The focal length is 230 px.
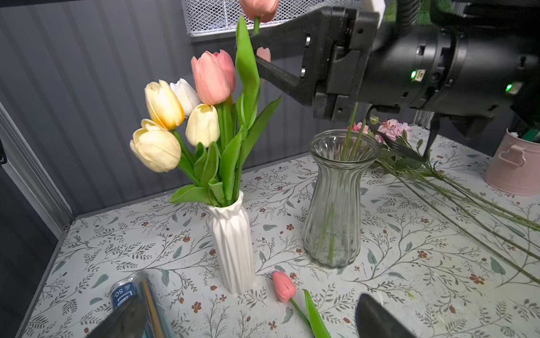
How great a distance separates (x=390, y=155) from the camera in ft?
2.028

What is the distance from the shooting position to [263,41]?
19.0 centimetres

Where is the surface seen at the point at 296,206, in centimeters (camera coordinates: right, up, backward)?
(6.0, -8.6, -56.2)

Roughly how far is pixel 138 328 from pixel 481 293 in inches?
19.78

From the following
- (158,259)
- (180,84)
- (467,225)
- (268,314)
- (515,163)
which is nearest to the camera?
(180,84)

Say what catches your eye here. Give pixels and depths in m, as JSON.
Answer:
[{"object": "white vase among yellow tulips", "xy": [234, 251], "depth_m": 0.331}]

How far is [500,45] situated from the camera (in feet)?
0.540

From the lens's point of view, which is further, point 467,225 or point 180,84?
point 467,225

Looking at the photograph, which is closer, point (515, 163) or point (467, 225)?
point (467, 225)

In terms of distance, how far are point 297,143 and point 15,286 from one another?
0.737 meters

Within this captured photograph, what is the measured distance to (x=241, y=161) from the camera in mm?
286

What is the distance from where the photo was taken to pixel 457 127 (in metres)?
0.210

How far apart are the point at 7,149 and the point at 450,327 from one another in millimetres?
844

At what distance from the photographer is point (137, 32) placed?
45.4 cm

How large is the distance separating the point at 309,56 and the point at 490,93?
0.124m

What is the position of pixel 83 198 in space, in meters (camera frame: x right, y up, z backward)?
(-0.494, -0.073, -0.562)

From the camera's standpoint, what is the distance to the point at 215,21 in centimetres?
41.7

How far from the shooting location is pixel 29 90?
425 millimetres
